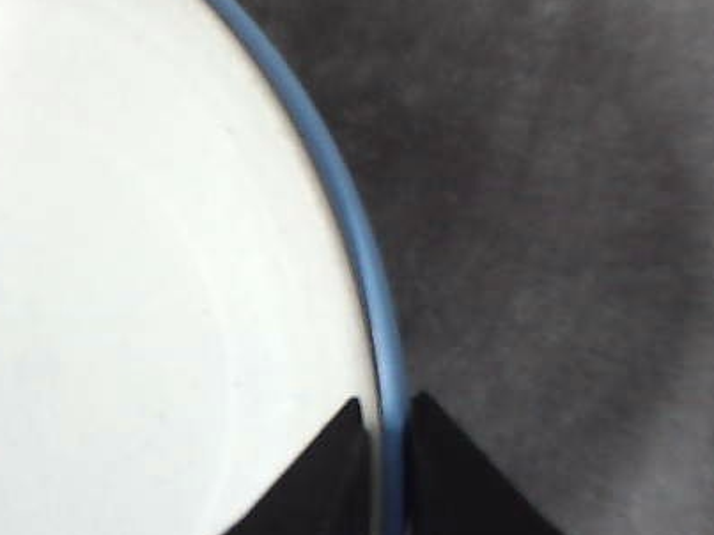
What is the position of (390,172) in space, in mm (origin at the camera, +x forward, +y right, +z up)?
(228, 10, 27)

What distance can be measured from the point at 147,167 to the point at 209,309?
29 millimetres

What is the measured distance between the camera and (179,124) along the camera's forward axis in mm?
142

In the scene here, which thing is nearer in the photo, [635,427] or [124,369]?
[124,369]

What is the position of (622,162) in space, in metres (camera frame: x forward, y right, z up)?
(0.202, 0.068, 0.027)

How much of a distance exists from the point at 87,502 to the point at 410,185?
115 mm

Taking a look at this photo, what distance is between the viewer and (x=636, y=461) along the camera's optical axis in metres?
0.190

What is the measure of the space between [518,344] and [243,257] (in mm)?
90

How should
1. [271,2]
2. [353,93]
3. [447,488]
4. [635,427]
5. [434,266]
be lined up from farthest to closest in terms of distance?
[271,2] → [353,93] → [434,266] → [635,427] → [447,488]

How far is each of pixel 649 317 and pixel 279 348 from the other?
99mm

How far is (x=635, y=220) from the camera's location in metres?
0.198

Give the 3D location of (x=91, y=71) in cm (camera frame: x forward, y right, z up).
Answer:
(14.8, -4.9, 3.6)

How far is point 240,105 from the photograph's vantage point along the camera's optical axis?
0.439 ft

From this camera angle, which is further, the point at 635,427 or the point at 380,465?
the point at 635,427

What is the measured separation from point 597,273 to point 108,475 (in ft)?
0.402

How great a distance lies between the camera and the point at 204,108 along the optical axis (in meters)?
0.138

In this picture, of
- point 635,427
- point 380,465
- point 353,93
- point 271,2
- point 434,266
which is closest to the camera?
point 380,465

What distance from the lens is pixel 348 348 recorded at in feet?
0.422

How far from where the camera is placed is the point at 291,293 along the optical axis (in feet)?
0.454

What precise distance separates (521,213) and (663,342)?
4.8 centimetres

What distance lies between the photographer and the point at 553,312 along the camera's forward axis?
0.203 metres

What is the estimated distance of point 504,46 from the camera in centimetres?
22.2

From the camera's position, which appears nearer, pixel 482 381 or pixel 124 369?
pixel 124 369
